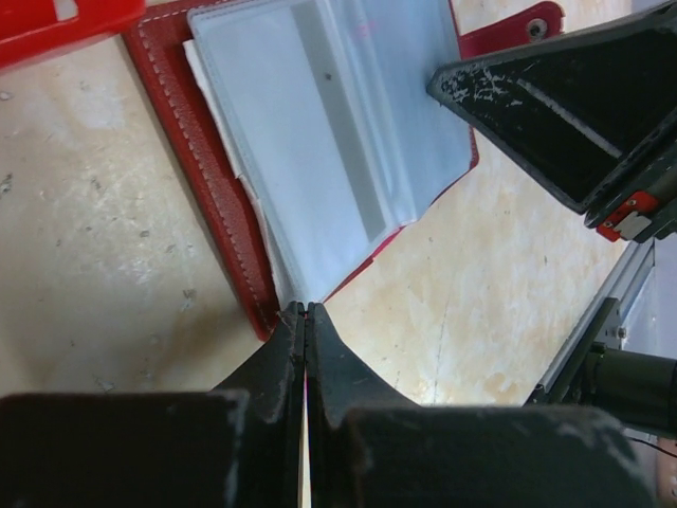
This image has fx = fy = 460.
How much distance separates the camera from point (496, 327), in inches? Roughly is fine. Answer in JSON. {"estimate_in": 11}
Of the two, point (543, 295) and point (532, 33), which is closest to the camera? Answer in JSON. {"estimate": "point (532, 33)"}
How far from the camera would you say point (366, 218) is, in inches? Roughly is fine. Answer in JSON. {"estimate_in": 7}
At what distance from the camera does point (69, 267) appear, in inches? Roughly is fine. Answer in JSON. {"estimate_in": 4}
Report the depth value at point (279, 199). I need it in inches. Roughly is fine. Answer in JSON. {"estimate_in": 6}
